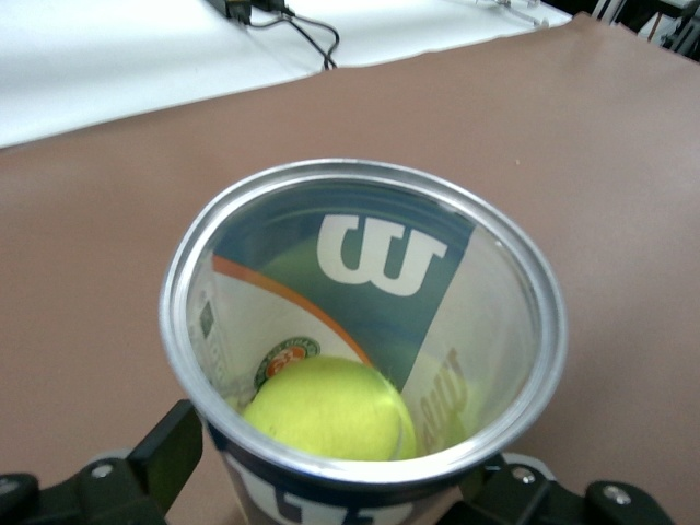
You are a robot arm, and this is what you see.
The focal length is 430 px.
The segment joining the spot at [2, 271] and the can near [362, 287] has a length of 287 mm.
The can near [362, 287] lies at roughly 178 mm from the camera.
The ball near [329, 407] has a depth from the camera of 159 mm.
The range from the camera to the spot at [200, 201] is 380 mm.
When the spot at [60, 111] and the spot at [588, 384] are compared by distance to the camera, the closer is the spot at [588, 384].
